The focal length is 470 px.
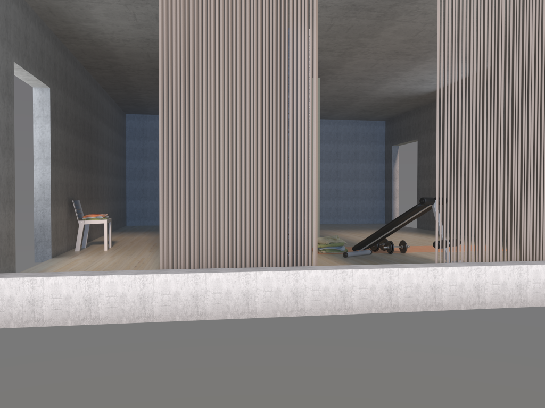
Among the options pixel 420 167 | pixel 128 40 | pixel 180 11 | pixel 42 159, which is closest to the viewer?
pixel 180 11

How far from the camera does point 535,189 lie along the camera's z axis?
368 cm

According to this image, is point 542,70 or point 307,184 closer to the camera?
point 307,184

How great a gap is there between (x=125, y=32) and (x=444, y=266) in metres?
4.65

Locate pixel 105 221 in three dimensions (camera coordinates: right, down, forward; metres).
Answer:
(-2.30, 0.25, 6.50)

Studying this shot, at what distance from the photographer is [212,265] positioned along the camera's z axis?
3.30 m

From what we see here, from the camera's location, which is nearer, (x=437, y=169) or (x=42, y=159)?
(x=437, y=169)

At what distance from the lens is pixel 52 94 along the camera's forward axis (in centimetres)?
575

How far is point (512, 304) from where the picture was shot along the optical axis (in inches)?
135

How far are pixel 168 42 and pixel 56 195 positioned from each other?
3.47m

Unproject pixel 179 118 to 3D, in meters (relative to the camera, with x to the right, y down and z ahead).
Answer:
(-0.64, -0.59, 3.24)

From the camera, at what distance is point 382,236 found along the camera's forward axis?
5.64 metres

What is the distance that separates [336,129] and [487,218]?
29.9 ft

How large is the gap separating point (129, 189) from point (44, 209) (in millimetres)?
6088

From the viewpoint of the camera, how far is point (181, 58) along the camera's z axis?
10.6ft

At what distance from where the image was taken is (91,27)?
18.5ft

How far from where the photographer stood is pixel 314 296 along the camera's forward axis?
3205 millimetres

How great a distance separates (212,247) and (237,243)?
0.58 feet

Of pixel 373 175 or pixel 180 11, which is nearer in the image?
pixel 180 11

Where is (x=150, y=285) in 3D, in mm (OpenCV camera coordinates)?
(-785, 522, 3033)

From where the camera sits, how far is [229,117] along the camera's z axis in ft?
10.8

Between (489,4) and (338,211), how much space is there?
29.9ft

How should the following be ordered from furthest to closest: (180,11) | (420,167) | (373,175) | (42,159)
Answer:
(373,175) → (420,167) → (42,159) → (180,11)
